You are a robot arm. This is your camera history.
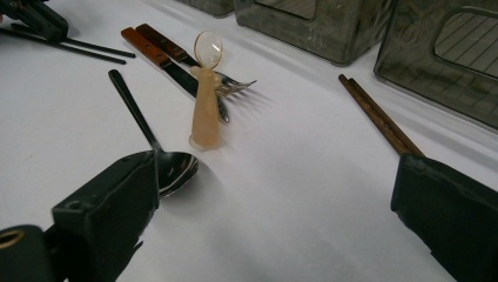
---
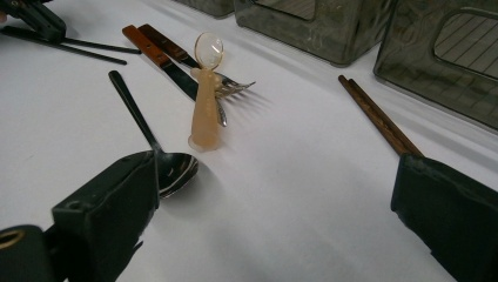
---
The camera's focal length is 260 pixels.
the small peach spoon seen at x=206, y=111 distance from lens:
179 mm.
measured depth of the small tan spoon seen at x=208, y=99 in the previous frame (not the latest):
188 mm.
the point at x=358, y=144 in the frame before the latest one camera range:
164 mm.
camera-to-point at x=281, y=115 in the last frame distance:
191 mm.
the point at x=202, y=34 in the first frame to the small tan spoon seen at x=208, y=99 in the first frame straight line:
84 mm.
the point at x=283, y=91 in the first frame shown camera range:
207 mm.
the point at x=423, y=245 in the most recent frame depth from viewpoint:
121 mm.
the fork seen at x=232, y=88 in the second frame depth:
212 mm.
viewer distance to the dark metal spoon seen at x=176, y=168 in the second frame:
155 mm.
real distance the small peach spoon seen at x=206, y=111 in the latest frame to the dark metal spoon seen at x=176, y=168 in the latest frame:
47 mm.
